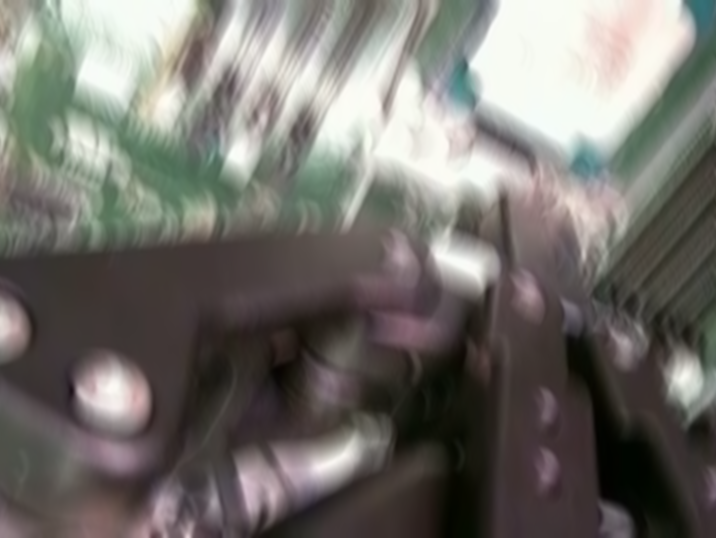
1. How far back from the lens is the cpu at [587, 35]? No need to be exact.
I'd say 196 millimetres.
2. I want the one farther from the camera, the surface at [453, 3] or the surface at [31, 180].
The surface at [31, 180] is the more distant one.
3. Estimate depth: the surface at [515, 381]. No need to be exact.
It's roughly 97 millimetres from the lens.
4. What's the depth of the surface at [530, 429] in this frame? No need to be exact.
Roughly 89 millimetres from the viewpoint.
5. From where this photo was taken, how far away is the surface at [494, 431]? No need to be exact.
Its depth is about 87 millimetres.
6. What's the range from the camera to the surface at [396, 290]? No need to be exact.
Maybe 111 millimetres.
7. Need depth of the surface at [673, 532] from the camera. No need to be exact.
Maybe 87 millimetres.
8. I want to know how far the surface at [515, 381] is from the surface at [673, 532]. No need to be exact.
Somewhere around 24 millimetres.
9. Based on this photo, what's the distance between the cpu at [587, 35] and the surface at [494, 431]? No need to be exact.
My estimate is 136 millimetres.
